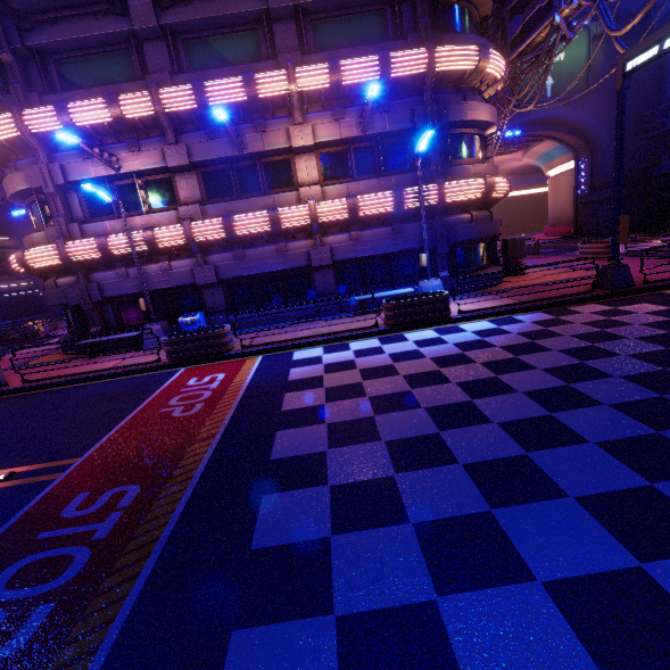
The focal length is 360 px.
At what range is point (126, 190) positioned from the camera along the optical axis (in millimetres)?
15493

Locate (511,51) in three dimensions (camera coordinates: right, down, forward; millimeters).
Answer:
(9175, -14695, 19282)

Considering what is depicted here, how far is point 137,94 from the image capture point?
1338cm

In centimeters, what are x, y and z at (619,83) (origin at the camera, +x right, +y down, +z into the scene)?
(891, -785, 1160)

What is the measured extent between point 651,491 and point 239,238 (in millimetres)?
14657

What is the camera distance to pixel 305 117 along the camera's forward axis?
1454 centimetres

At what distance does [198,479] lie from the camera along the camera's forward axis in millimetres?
5539

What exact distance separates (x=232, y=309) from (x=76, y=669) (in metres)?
14.4

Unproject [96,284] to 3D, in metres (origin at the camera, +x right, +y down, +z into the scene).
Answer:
(-10.13, -2.09, 15.47)

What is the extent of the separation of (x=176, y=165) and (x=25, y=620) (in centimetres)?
1494

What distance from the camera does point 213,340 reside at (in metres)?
12.2

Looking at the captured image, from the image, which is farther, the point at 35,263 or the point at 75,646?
the point at 35,263

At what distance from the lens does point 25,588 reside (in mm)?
3961

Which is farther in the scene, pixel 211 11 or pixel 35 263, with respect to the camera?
pixel 35 263

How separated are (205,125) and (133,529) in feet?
48.8

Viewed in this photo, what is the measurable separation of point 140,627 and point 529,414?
5.79 m

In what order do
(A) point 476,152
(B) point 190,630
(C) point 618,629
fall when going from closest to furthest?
(C) point 618,629, (B) point 190,630, (A) point 476,152

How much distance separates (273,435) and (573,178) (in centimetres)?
5032

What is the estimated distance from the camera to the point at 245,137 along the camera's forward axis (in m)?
14.6

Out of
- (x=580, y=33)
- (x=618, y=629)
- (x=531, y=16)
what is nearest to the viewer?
(x=618, y=629)

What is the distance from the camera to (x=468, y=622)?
2.92m

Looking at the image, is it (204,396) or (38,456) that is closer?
(38,456)

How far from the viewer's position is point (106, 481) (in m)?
5.88
